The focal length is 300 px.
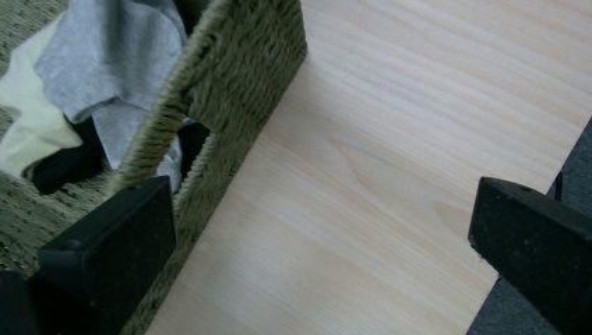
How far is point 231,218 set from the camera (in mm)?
229

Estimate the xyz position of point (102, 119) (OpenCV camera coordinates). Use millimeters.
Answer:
(-131, -34, 206)

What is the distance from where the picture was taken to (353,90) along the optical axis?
22.2 centimetres

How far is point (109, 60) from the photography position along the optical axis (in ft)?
0.550

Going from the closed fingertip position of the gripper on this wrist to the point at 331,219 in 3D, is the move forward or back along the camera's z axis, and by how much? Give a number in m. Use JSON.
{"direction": "forward", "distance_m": 0.107}

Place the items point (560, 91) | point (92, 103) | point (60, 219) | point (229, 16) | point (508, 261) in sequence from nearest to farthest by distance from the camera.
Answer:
point (508, 261) → point (229, 16) → point (92, 103) → point (560, 91) → point (60, 219)

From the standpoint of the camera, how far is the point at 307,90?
8.89 inches

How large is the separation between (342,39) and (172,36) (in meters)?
0.119

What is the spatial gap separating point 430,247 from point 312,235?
0.273 feet

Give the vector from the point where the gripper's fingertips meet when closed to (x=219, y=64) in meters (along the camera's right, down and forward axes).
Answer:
(-0.041, -0.053, 0.018)

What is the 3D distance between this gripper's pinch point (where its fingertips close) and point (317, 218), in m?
0.113

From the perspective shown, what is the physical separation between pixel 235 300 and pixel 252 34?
0.184 m

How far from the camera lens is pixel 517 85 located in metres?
0.208

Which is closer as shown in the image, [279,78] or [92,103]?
[92,103]

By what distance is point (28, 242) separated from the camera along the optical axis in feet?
0.805

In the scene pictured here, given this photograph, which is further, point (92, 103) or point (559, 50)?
point (559, 50)

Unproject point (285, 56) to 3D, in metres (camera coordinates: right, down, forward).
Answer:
(-0.006, -0.072, 0.194)

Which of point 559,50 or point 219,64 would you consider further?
point 559,50

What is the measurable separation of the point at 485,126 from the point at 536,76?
0.158ft

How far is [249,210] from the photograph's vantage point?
8.96 inches

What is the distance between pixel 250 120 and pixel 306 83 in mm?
58

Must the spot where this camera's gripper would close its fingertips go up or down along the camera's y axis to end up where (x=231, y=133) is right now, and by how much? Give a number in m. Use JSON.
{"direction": "up", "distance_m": 0.029}

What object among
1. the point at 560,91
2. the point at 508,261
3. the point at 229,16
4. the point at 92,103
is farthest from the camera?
the point at 560,91

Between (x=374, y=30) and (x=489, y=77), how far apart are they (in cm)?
8.7

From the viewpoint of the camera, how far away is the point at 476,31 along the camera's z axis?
0.212m

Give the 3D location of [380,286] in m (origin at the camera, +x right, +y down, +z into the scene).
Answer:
(0.061, 0.084, 0.213)

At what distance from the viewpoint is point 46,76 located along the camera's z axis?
17.5 centimetres
